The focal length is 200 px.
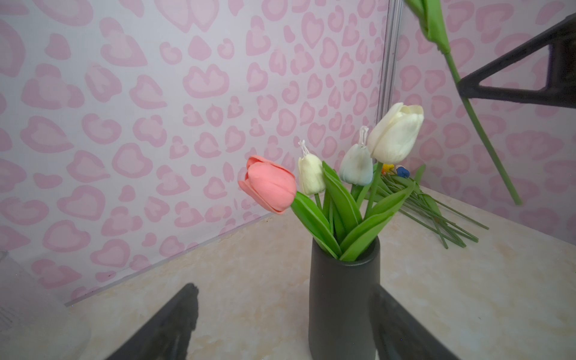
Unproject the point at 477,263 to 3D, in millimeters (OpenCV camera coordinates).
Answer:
(403, 160, 410)

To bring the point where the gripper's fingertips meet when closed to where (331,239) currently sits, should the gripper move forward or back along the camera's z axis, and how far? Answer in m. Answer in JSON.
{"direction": "forward", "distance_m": 0.105}

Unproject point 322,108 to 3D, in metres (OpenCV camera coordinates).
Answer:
(0.133, -0.209, 0.633)

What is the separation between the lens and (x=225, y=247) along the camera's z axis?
0.53 m

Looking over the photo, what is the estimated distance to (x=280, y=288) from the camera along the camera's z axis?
16.22 inches

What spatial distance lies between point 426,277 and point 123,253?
67.2cm

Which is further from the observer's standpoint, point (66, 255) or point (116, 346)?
point (66, 255)

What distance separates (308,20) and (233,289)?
0.64 m

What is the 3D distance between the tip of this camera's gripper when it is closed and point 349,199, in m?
0.14

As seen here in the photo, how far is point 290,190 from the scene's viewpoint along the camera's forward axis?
0.15 meters

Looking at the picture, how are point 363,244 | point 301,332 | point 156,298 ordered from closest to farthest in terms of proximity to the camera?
1. point 363,244
2. point 301,332
3. point 156,298

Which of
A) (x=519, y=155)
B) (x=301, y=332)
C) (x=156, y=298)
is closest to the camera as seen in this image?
(x=301, y=332)

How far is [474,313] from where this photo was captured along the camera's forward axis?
13.21 inches

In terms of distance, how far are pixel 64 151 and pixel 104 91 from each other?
0.424 feet

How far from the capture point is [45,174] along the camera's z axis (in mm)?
375

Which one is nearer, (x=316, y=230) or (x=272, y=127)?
(x=316, y=230)

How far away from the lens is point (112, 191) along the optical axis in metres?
0.43

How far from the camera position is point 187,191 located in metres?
0.51

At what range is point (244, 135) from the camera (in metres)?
0.54

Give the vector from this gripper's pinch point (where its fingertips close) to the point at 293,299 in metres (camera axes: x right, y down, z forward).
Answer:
(0.027, 0.165, 0.295)

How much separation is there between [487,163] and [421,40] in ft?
1.25

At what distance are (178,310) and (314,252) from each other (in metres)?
0.16

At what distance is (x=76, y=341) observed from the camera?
1.136ft

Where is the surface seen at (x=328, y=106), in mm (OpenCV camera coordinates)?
(151, -218, 639)

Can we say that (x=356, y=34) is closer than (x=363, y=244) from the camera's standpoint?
No

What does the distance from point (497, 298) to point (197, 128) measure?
0.67m

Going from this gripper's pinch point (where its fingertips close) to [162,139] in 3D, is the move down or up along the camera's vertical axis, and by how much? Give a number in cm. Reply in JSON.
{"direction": "up", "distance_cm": 13.4}
